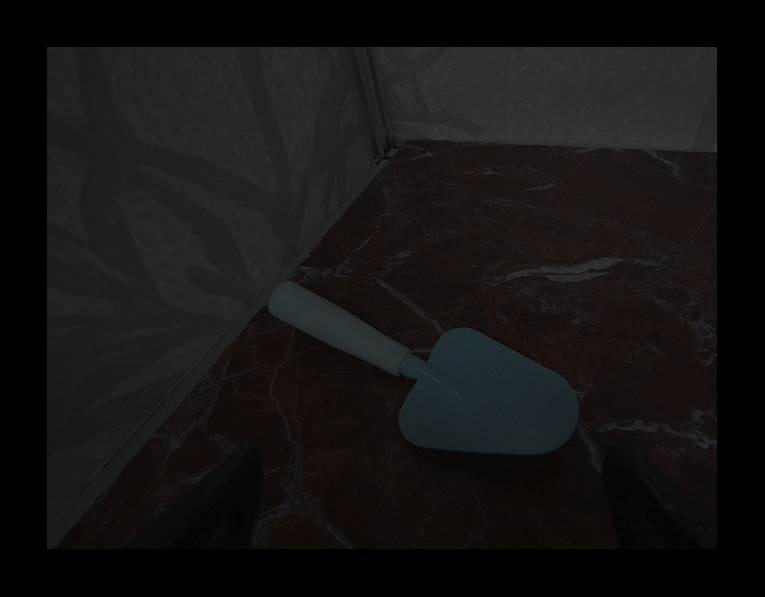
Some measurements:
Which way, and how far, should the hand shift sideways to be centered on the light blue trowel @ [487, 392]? right by 3.2 cm
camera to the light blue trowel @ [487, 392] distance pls ~19.2 cm
